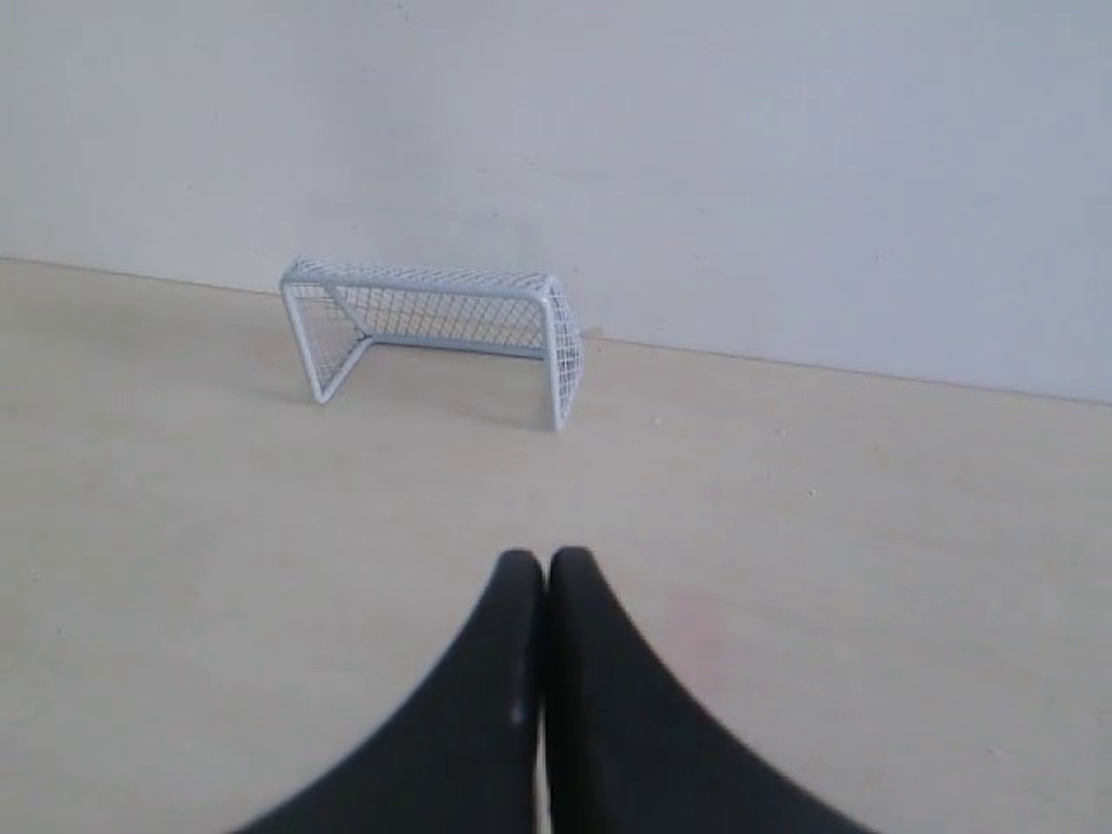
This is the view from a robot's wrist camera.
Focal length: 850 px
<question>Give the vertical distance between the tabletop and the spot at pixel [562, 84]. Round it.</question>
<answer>Approx. 0.22 metres</answer>
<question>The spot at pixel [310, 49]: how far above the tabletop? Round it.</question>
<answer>Approx. 0.24 metres</answer>
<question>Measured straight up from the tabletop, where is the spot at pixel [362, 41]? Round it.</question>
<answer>Approx. 0.24 metres</answer>
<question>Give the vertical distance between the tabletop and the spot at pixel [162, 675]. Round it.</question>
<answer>Approx. 0.00 metres</answer>
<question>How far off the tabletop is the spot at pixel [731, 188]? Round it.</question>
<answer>Approx. 0.15 metres</answer>
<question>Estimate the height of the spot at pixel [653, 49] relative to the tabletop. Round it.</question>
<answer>Approx. 0.24 metres</answer>
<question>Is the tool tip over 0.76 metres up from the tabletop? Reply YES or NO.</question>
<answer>NO</answer>
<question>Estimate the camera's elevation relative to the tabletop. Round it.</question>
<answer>Approx. 0.43 metres</answer>
